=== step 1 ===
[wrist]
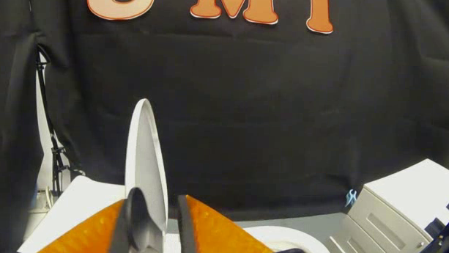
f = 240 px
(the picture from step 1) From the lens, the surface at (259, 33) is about 39 in away.
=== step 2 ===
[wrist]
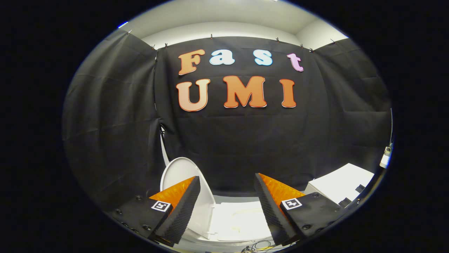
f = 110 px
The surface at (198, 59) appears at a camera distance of 37 in.
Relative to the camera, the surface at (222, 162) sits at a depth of 46 in.
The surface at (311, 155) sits 43 in from the camera.
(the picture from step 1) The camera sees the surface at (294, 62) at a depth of 43 in.
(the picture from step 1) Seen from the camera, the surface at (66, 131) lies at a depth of 41 in.
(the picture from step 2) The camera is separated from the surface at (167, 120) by 42 in.
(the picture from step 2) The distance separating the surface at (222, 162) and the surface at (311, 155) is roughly 44 in.
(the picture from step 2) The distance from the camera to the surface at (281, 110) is 40 in.
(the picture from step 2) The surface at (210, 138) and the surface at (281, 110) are 31 in apart.
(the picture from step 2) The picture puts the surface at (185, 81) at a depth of 39 in.
